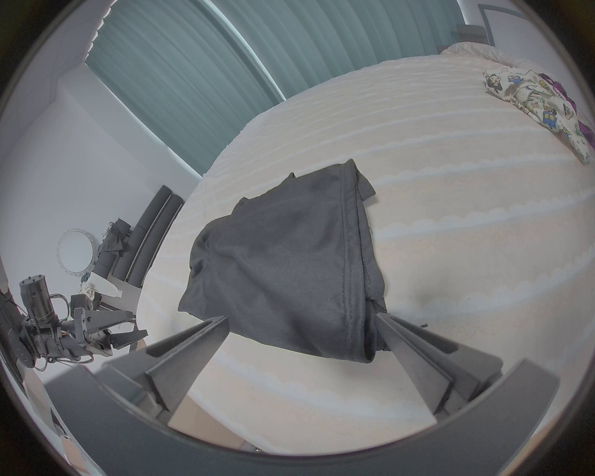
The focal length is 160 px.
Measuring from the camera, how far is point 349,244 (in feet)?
0.43

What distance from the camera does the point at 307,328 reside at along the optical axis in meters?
0.11

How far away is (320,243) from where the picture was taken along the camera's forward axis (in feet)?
0.47

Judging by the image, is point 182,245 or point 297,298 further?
point 182,245

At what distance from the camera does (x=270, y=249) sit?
0.17 metres

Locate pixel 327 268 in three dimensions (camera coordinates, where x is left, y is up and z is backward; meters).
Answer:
(-0.025, -0.025, -0.131)

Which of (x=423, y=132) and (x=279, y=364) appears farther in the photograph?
(x=423, y=132)

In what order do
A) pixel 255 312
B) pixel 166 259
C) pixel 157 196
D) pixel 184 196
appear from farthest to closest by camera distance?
pixel 184 196 → pixel 157 196 → pixel 166 259 → pixel 255 312

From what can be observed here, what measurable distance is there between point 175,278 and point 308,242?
0.37 m

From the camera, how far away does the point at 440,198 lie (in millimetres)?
131

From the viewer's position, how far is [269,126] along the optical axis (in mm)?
618

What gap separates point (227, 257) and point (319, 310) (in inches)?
5.77

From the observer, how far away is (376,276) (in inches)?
4.68

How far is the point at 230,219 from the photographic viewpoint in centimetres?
24.7

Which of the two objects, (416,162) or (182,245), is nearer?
(416,162)

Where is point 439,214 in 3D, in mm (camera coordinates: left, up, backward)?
(-140, 23, -125)

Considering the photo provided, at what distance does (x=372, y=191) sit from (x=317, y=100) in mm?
622

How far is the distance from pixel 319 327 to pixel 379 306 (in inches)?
1.95

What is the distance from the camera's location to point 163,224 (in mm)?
1513

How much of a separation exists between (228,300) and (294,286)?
89 millimetres

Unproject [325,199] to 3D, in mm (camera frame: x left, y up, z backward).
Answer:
(-29, 40, -162)

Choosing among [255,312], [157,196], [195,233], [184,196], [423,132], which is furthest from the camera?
[184,196]

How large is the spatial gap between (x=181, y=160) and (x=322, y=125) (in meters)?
2.29
